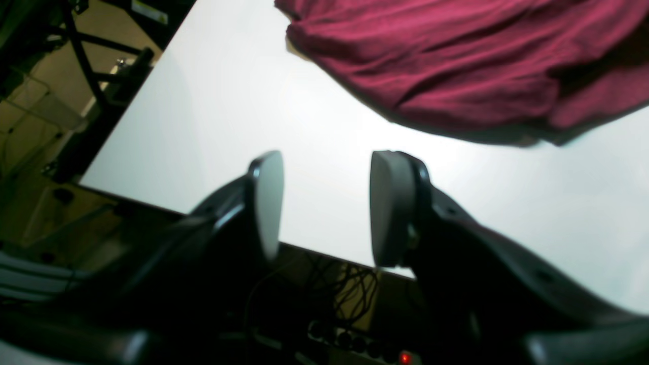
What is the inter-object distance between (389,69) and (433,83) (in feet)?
0.138

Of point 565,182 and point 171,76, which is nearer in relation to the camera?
point 565,182

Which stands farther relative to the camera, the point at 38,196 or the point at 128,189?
the point at 38,196

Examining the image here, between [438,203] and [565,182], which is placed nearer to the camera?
[438,203]

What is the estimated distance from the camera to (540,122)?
19.6 cm

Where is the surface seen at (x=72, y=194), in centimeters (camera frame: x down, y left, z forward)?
(5.2, 150.6, 159.2)

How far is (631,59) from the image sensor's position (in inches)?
7.59

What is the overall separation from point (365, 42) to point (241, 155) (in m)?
0.157

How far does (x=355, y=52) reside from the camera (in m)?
0.254

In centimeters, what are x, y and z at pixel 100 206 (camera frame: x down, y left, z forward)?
(11.2, 125.4, 149.3)

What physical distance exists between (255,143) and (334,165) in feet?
0.283

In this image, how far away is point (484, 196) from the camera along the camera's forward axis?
19.4cm

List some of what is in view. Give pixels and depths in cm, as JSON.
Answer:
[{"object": "table", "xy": [212, 116], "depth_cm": 29.7}, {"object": "t-shirt", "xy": [457, 61], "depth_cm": 21.4}]

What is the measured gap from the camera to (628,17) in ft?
0.633

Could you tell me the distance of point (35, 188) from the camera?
1593 mm

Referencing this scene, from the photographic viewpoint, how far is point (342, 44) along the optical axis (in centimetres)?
26.0

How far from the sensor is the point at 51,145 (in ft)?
5.683

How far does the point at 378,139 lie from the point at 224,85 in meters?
0.193
